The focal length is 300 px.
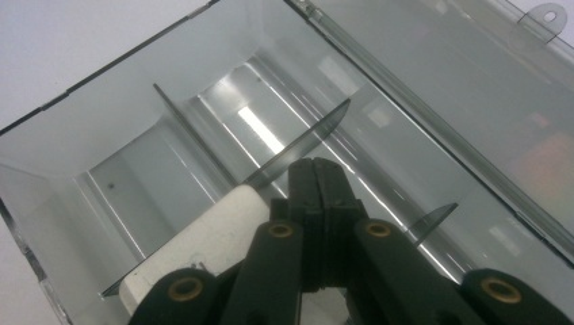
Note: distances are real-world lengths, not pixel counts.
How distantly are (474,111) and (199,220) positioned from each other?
0.482 ft

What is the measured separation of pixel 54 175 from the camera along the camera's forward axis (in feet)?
0.42

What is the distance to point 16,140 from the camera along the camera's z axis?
0.10 metres

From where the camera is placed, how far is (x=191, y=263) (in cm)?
10.1

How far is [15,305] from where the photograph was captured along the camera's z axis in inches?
4.86

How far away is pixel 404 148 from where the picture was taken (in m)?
0.12

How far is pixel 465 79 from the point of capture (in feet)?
0.52

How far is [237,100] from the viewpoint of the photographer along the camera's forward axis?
0.15 m

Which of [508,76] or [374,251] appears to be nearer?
[374,251]

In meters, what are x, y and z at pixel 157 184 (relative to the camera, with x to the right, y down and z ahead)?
(-0.061, 0.011, 0.139)

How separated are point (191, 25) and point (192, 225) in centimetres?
7.8

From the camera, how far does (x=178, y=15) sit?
17.1 cm

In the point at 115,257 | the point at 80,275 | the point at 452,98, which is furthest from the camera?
the point at 452,98

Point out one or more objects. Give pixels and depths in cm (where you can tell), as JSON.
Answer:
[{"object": "white block", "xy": [205, 237], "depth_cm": 10.4}, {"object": "thin clear divider", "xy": [325, 125]}]

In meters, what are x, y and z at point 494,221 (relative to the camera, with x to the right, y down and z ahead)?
(0.075, 0.021, 0.105)

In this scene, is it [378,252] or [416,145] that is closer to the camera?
[378,252]

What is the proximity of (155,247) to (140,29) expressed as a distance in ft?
0.40

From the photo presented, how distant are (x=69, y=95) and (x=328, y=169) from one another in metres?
0.09
